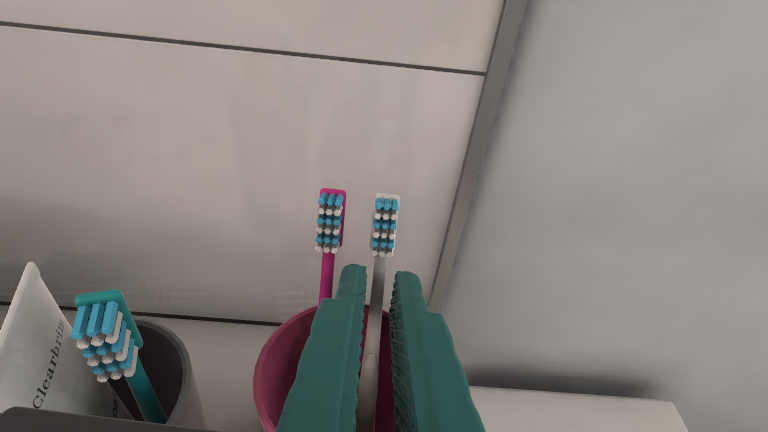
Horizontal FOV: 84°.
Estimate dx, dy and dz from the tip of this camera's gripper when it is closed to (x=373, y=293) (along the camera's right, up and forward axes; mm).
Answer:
(-2, -1, -1)

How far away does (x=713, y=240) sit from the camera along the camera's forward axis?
28.6cm

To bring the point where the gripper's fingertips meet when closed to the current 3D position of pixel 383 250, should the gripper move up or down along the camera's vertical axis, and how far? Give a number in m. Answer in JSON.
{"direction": "up", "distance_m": 0.021}

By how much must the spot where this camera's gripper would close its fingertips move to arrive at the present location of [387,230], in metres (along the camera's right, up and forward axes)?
(0.004, 0.030, -0.011)

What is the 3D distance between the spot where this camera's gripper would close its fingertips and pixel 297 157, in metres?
0.091

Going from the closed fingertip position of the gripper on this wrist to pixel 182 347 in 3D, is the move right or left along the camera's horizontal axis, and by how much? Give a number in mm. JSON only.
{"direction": "left", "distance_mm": 75}

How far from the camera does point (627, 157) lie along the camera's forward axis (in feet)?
0.813

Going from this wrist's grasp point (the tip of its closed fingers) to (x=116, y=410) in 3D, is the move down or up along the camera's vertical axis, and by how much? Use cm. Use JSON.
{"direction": "down", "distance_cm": 3.9}

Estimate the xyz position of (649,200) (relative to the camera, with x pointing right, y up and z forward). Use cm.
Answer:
(16.7, 1.0, 26.7)

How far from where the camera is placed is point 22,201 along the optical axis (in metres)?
0.265

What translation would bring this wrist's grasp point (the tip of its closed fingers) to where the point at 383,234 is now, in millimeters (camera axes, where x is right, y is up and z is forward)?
(3, 28, -19)

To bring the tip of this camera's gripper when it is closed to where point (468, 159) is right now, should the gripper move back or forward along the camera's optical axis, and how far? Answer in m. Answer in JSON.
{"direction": "forward", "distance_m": 0.031}

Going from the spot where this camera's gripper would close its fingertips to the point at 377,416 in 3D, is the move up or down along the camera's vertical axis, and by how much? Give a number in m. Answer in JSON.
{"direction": "down", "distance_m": 0.089}

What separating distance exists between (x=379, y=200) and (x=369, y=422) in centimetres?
12.1

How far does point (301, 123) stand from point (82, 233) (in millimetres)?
175

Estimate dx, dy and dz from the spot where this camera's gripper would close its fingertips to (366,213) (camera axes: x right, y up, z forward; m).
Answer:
(-0.008, 0.038, 0.060)

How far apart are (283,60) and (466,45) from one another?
0.289ft

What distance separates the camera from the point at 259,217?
10.59 inches

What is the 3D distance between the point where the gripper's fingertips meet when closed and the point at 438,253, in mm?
90

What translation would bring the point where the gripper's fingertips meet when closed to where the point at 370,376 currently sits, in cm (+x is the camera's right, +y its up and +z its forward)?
(-0.4, -4.4, 0.8)
